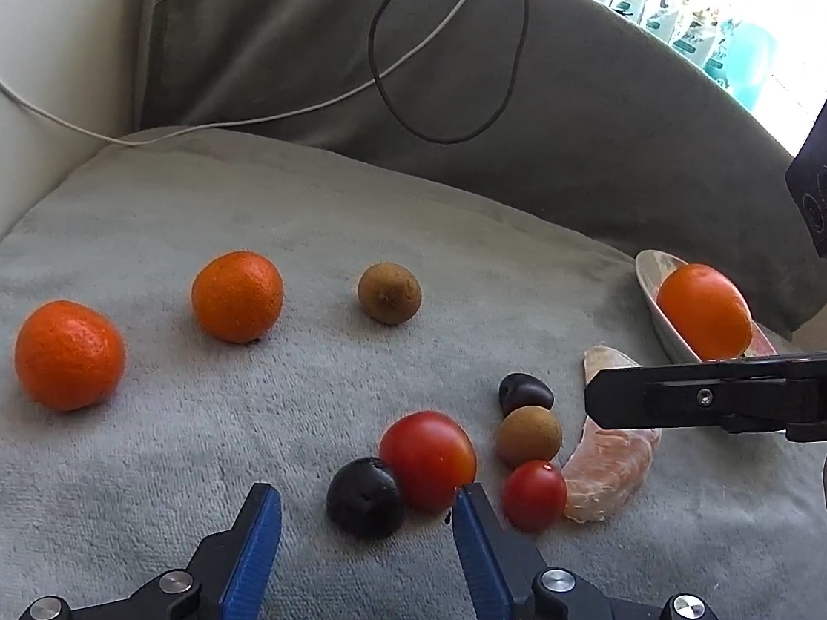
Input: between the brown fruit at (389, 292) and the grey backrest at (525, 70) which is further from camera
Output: The farther one is the grey backrest.
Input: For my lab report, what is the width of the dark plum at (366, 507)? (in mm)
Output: It measures about 23 millimetres.
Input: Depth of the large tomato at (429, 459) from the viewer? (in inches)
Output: 5.5 inches or so.
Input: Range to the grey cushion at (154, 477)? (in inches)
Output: 5.1 inches or so.
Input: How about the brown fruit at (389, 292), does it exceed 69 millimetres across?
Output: No
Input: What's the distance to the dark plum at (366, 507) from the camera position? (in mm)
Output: Around 128 millimetres.
